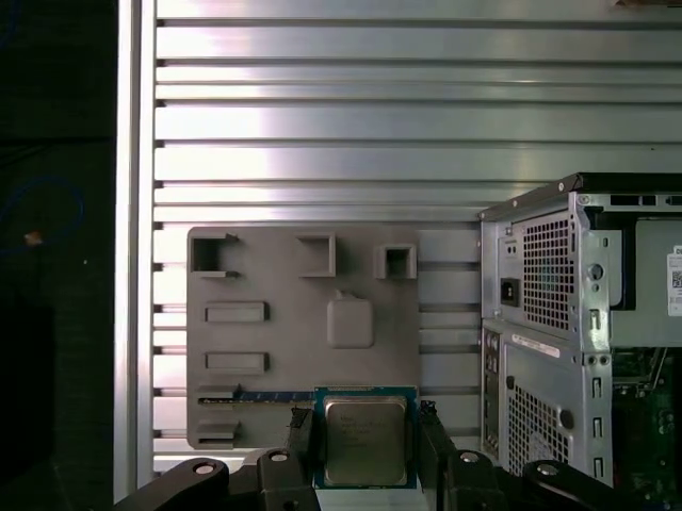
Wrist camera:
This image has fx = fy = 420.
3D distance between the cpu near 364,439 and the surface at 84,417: 137.4 cm.
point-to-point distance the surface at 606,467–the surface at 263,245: 30.6 cm.
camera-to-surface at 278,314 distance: 39.6 cm.
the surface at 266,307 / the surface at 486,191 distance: 23.9 cm.
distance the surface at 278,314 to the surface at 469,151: 24.2 cm.
